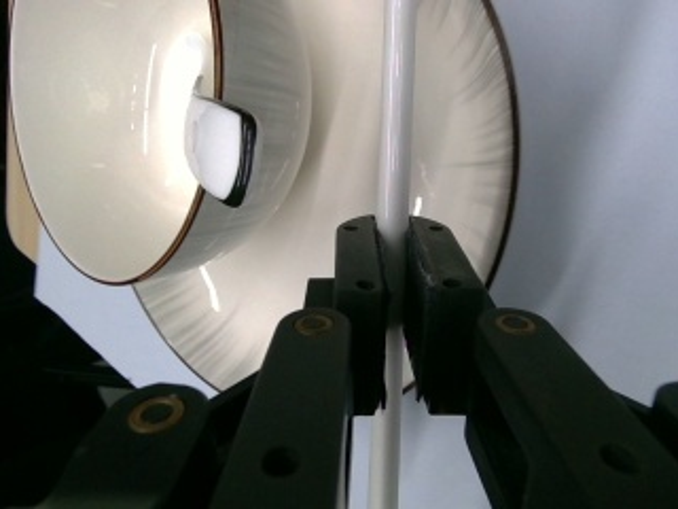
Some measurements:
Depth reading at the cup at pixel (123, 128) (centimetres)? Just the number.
18.6
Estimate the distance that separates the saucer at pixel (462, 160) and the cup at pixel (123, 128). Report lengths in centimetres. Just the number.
13.4
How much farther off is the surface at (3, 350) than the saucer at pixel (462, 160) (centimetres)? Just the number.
98.3
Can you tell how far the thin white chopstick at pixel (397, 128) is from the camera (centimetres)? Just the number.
9.4
